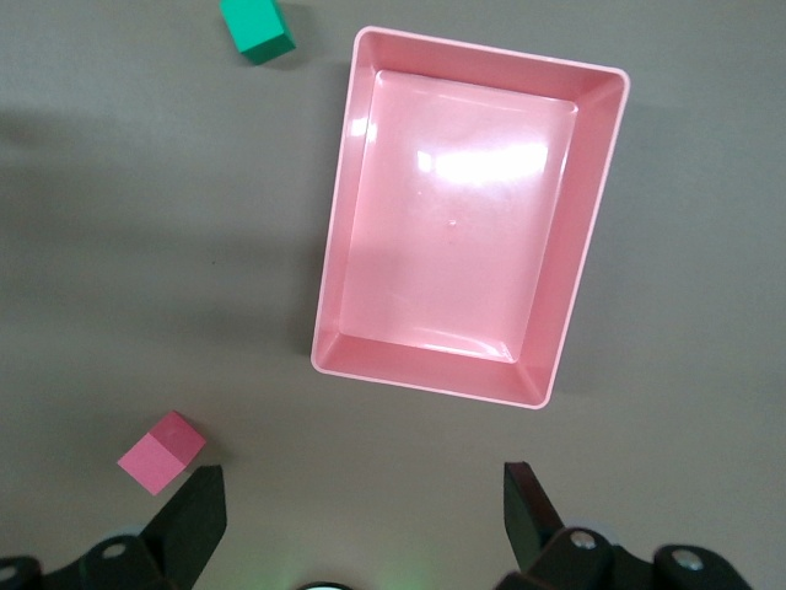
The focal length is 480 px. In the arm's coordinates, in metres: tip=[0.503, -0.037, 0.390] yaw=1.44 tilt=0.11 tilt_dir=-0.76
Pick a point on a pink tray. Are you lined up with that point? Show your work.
Pink tray: at (587, 232)
Spot straight below the gripper: (405, 277)
Offset right in the image ≈ 0.174 m
Offset up in the image ≈ 0.057 m
Image right, in the arm's axes = (cos(yaw), sin(yaw)) = (cos(1.44), sin(1.44)) = (0.130, 0.991)
Image up, in the arm's axes = (-sin(yaw), cos(yaw)) = (-0.991, 0.130)
Move = offset right · image right + offset up · image up = 0.174 · (0.130, 0.991) + 0.057 · (-0.991, 0.130) = (-0.034, 0.180) m
Goal = tip + move = (0.503, -0.037) + (-0.034, 0.180) = (0.469, 0.143) m
Distance to move = √((-0.034)² + 0.180²) = 0.183 m
Lined up (within 0.02 m)? 0.183 ≥ 0.02, so no
